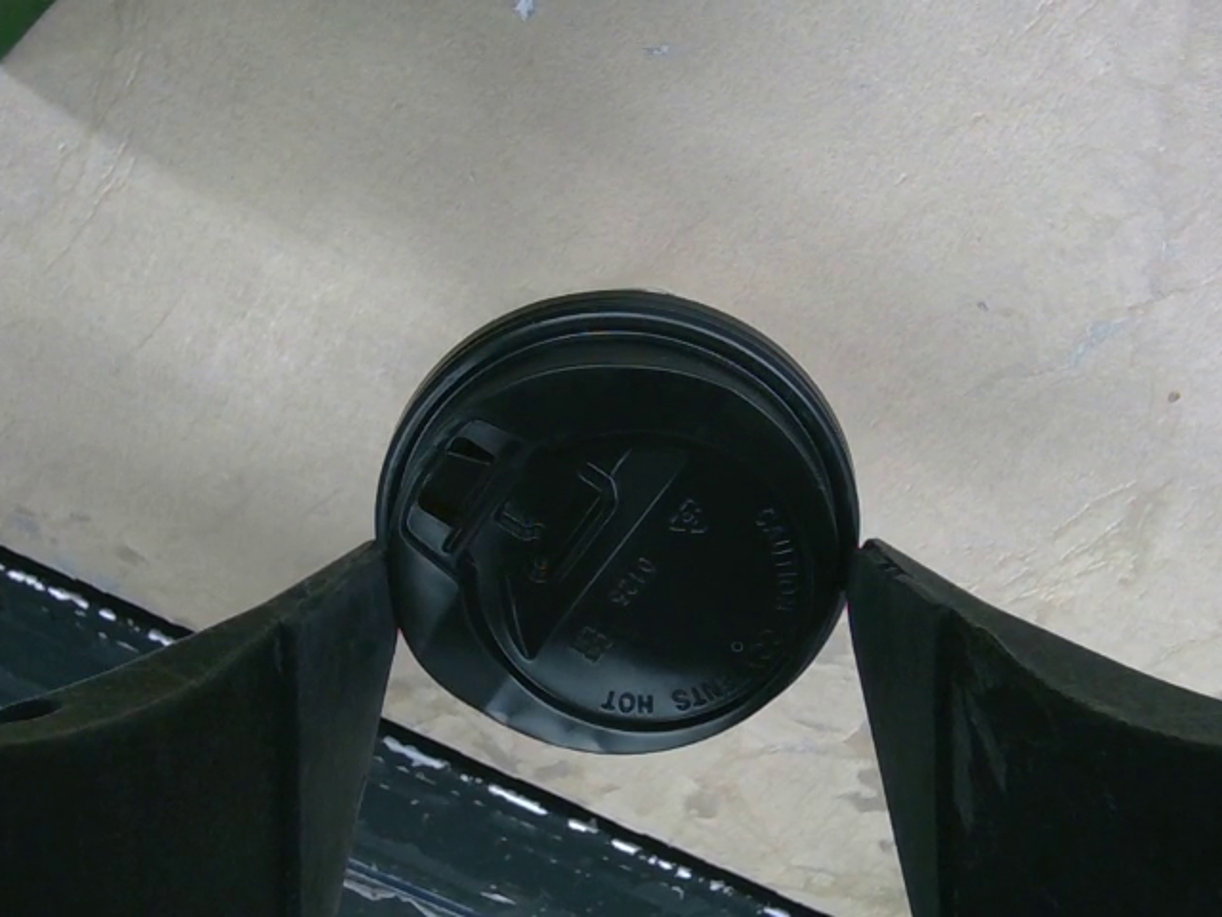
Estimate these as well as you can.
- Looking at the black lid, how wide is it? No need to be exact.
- 8 centimeters
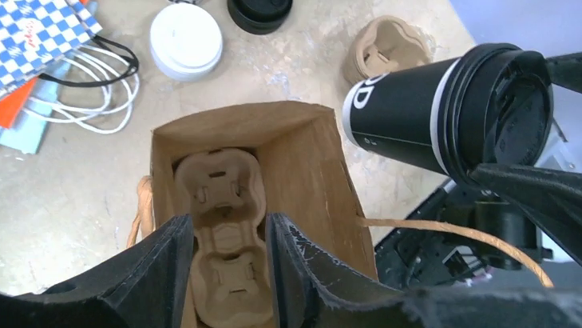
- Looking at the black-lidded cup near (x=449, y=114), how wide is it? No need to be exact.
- 8 centimeters
